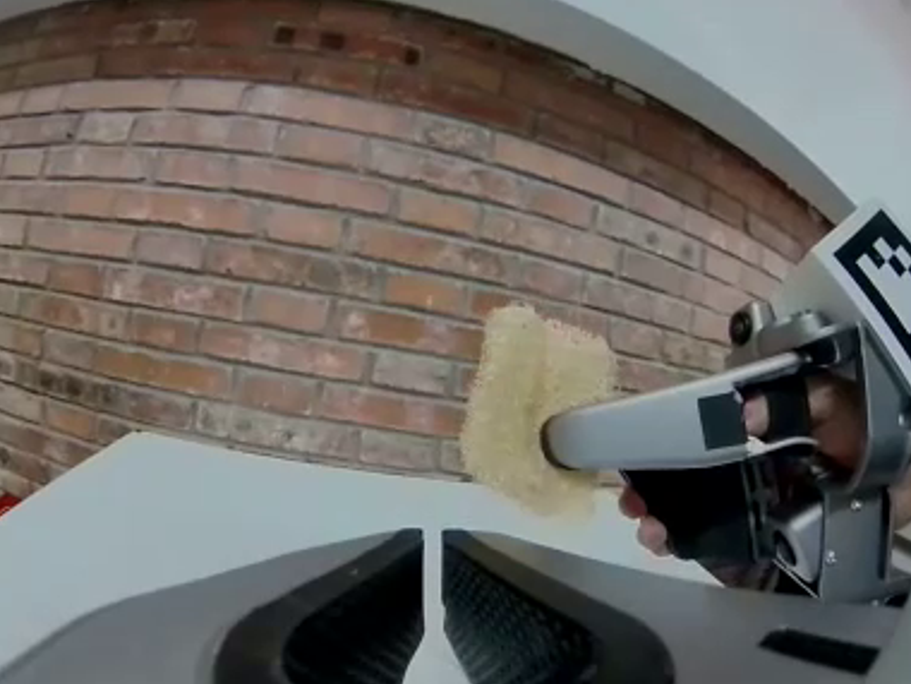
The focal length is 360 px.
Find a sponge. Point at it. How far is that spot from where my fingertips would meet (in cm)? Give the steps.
Where the fingertips would meet: at (459, 521), depth ≈ 11.0 cm
Sponge: at (543, 368), depth ≈ 15.7 cm
Ahead = object depth − fingertip depth = 15.7 − 11.0 = 4.7 cm
Right of the fingertips ≈ 4.0 cm
Down from the fingertips ≈ -4.7 cm
Straight-line distance = √(ahead² + right² + down²) = √(4.7² + 4.0² + (-4.7)²) = 7.8 cm
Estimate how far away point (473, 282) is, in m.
0.52
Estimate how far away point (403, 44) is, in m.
0.44
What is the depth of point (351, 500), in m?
0.44
